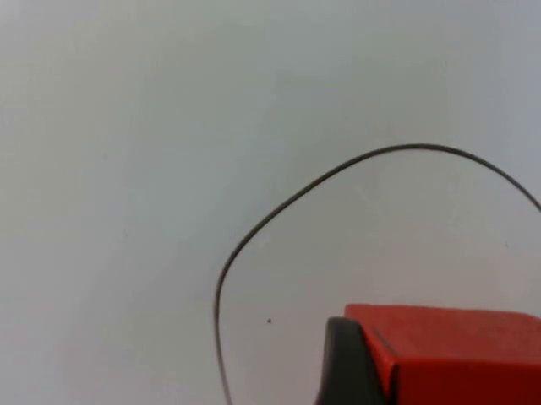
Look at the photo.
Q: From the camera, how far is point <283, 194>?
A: 144 mm.
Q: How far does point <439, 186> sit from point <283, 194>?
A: 43 mm.
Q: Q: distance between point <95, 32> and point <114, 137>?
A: 31 mm.
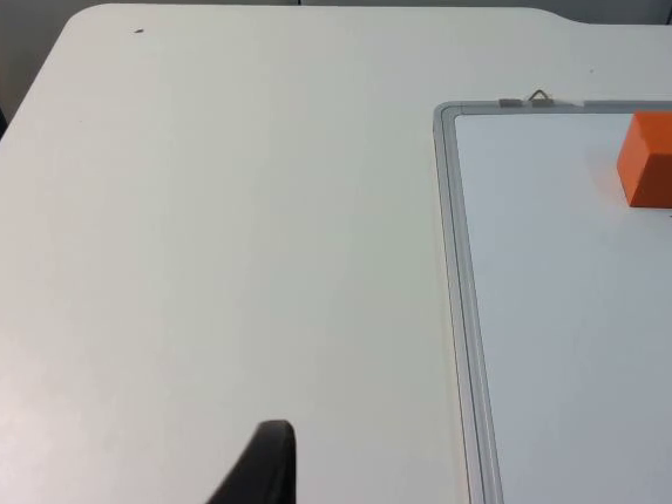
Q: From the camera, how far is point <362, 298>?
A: 488 mm.
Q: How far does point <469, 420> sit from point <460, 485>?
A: 41 mm.
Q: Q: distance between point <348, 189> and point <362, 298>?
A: 111 mm.
